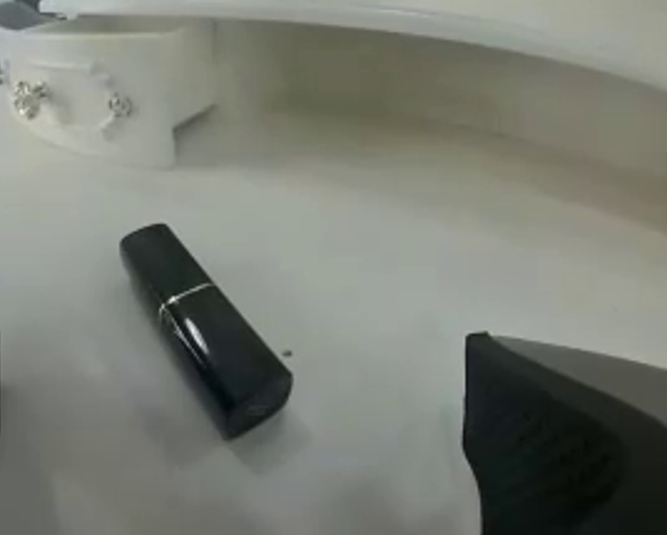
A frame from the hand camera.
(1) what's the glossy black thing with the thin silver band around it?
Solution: it looks like a closed lipstick tube.
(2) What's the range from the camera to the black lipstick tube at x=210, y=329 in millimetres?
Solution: About 115mm from the camera.
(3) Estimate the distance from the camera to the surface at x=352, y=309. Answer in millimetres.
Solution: Looks like 153mm.
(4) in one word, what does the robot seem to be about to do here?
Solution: grasping
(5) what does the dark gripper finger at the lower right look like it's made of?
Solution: it looks like black plastic or rubber.
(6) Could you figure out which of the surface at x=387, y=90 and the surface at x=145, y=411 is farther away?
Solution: The surface at x=387, y=90.
